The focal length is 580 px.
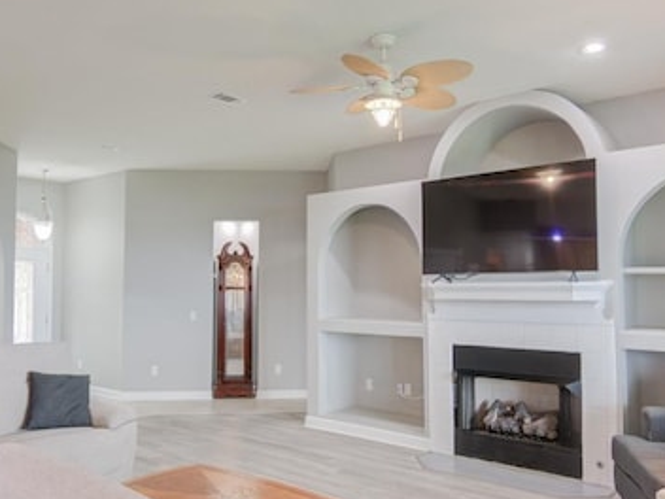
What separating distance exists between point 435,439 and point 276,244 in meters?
3.57

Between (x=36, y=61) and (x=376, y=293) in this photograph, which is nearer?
(x=36, y=61)

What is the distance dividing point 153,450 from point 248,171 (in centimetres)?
388

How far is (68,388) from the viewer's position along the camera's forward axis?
4.02 meters

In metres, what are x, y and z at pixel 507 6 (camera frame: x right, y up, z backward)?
(0.95, 1.31, -3.23)

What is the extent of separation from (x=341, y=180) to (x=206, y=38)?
3.09 meters

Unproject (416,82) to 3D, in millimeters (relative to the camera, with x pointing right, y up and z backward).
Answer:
(477, 944, -3353)

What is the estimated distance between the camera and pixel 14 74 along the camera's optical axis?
4.26 meters

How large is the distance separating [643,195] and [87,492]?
13.5 ft

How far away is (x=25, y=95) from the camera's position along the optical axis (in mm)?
4729

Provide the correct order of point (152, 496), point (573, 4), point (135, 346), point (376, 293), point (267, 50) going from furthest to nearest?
point (135, 346) → point (376, 293) → point (267, 50) → point (573, 4) → point (152, 496)

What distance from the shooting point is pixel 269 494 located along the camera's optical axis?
2.78 m

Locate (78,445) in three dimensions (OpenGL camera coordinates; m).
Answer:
(-1.63, -1.25, -3.67)

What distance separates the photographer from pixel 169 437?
5561 mm

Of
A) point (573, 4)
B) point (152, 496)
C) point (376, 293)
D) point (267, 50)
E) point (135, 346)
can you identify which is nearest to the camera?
point (152, 496)

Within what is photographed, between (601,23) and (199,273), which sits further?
(199,273)

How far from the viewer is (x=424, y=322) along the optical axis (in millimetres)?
5276

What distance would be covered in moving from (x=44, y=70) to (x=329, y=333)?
11.6 ft

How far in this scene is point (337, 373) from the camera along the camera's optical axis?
621 cm

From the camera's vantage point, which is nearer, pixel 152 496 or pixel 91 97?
pixel 152 496

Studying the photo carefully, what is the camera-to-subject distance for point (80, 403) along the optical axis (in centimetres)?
402

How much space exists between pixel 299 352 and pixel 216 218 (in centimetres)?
208

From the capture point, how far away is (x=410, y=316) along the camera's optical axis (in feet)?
19.7
